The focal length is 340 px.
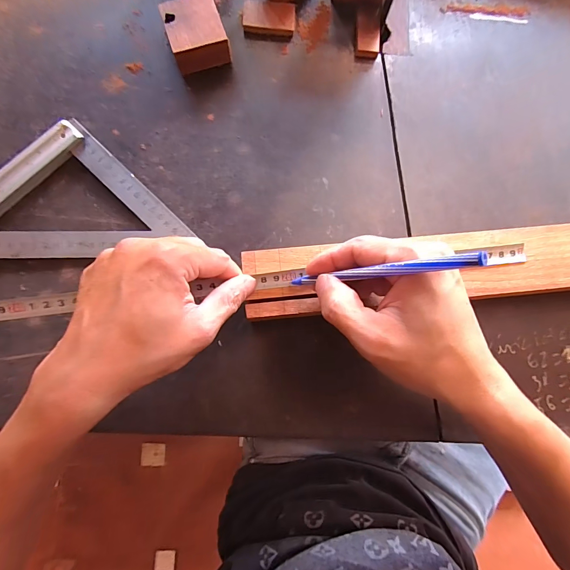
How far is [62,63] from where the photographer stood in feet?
1.150

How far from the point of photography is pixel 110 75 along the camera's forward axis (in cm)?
35.1

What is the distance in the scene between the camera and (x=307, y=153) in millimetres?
349

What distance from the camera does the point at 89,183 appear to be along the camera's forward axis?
0.330m

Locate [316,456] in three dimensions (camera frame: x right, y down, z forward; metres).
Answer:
(0.040, 0.212, 0.421)

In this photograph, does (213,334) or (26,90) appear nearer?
(213,334)

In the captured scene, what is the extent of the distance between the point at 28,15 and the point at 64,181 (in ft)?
0.634

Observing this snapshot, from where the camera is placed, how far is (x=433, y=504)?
0.411 meters

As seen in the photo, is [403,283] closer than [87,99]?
Yes

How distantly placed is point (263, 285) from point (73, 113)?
274 mm

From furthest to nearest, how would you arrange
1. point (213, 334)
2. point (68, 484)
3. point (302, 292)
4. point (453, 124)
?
point (68, 484)
point (453, 124)
point (302, 292)
point (213, 334)

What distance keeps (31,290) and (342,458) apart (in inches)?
15.03

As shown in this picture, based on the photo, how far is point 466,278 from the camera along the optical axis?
0.279 m

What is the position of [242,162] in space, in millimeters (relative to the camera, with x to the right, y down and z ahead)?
(-43, -125, 345)

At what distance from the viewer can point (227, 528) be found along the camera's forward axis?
399 mm

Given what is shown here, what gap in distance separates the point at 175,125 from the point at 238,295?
0.215 meters

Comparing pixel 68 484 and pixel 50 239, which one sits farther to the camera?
pixel 68 484

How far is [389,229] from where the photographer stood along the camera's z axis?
1.111 feet

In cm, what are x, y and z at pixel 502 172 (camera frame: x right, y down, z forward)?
(22.7, -11.7, 34.9)

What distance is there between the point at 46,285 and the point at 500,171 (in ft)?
1.532

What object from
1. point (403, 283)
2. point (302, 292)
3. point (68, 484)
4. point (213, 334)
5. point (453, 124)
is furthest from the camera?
point (68, 484)

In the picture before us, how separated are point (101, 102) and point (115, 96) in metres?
0.016

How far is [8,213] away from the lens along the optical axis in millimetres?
326
